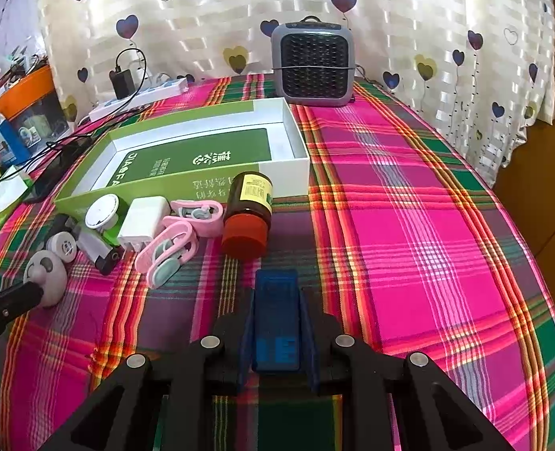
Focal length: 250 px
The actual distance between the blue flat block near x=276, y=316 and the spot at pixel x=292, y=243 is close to 0.064 metres.
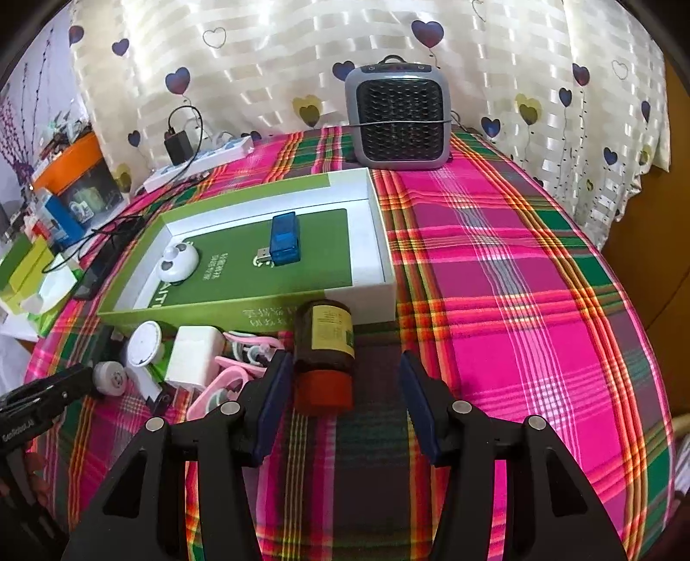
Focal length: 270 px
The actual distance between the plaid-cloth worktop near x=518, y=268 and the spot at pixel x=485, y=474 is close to 0.171 metres.
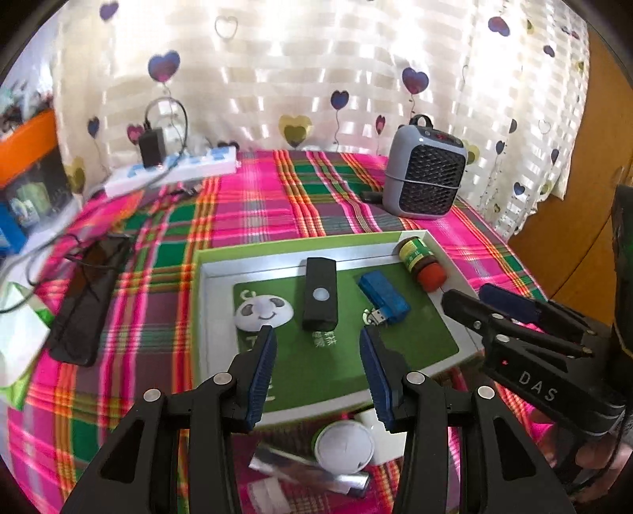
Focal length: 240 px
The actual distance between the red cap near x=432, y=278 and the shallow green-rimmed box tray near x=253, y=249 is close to 0.170 metres.
